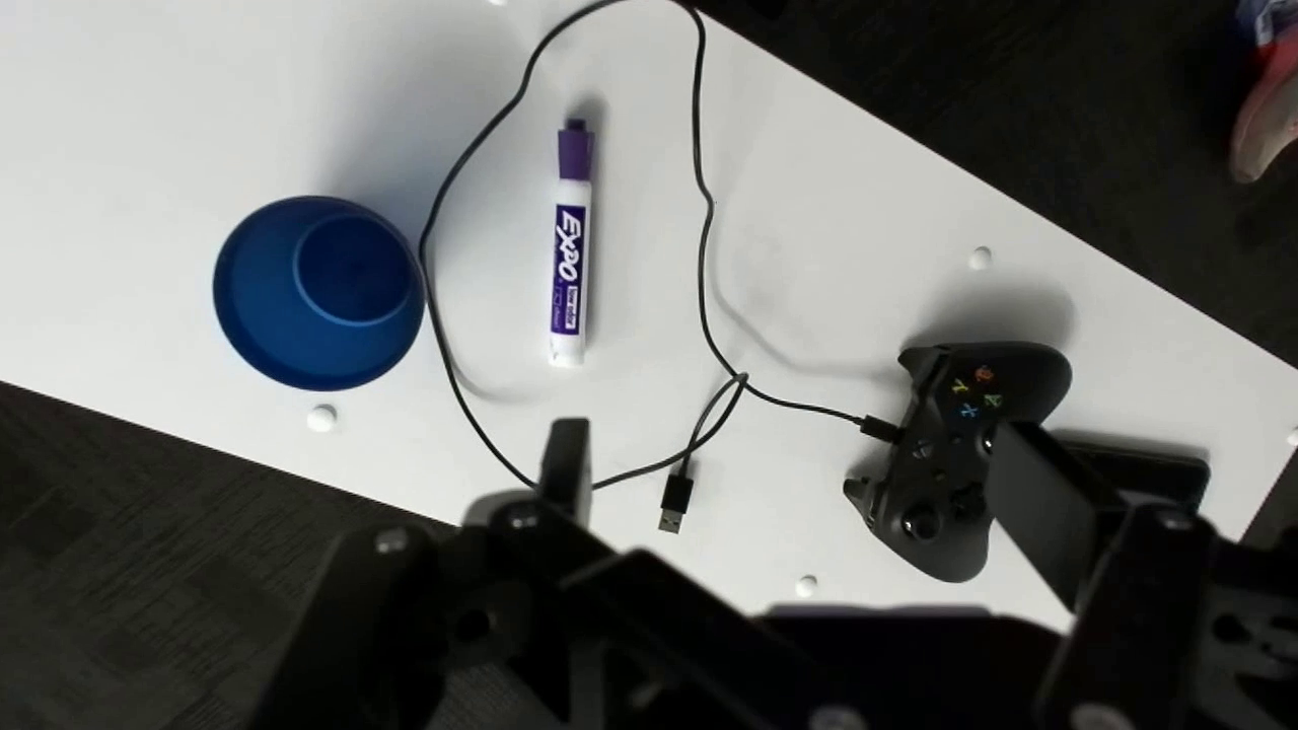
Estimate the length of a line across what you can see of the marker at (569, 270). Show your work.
Actual size ≈ 12.5 cm
Edge pixels: (565, 367), (577, 117)
Apparent size = √((577 - 565)² + (367 - 117)²) = 250 px
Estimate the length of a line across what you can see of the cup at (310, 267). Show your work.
Actual size ≈ 7.6 cm
Edge pixels: (293, 198), (341, 389)
Apparent size = √((341 - 293)² + (389 - 198)²) = 197 px
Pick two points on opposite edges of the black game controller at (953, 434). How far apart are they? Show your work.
Actual size ≈ 13.6 cm
Edge pixels: (897, 554), (998, 341)
Apparent size = √((998 - 897)² + (554 - 341)²) = 236 px
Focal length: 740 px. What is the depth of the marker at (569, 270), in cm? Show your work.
Distance = focal length × actual size / apparent size = 740 × 12.5 / 250 = 37.0 cm
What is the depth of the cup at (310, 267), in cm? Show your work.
Distance = focal length × actual size / apparent size = 740 × 7.6 / 197 = 28.5 cm
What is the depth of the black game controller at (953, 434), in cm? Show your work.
Distance = focal length × actual size / apparent size = 740 × 13.6 / 236 = 42.6 cm
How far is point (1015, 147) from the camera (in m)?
1.09
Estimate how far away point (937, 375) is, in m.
0.42
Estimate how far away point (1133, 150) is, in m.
1.13
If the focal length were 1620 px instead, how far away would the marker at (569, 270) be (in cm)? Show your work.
Distance = focal length × actual size / apparent size = 1620 × 12.5 / 250 = 81.0 cm
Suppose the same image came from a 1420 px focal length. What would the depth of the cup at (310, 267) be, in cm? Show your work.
Distance = focal length × actual size / apparent size = 1420 × 7.6 / 197 = 54.8 cm
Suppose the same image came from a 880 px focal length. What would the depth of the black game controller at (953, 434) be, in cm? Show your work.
Distance = focal length × actual size / apparent size = 880 × 13.6 / 236 = 50.7 cm
